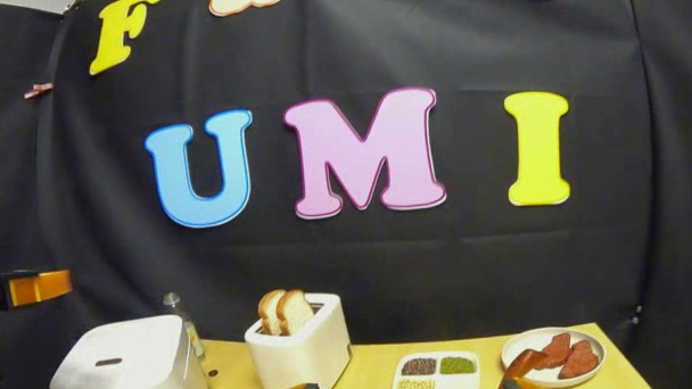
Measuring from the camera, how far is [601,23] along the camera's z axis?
76.7cm

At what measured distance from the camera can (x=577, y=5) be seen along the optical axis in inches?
30.64

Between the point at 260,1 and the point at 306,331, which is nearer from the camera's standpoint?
the point at 306,331

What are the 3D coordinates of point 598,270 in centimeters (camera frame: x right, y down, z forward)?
(66.5, 22.0, 78.9)

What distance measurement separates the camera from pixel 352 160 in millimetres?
863

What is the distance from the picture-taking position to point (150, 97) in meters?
0.890

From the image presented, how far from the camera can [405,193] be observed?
0.852 m

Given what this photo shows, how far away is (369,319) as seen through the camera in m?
0.877

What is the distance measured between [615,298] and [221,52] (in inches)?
52.29

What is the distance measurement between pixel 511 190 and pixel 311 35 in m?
0.670

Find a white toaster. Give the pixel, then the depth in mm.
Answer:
[297, 344], 552 mm

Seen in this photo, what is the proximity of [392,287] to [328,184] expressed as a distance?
0.321 meters

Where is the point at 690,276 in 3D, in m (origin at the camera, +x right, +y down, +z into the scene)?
(0.881, 0.223, 0.613)

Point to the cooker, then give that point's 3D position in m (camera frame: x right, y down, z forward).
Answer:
[132, 378], at (-0.325, 0.281, 0.400)

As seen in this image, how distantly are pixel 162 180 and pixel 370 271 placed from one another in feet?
2.041

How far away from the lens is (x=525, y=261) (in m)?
0.818

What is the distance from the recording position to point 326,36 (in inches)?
33.82

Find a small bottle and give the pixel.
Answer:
[175, 309]

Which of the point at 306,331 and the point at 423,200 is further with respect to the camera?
the point at 423,200
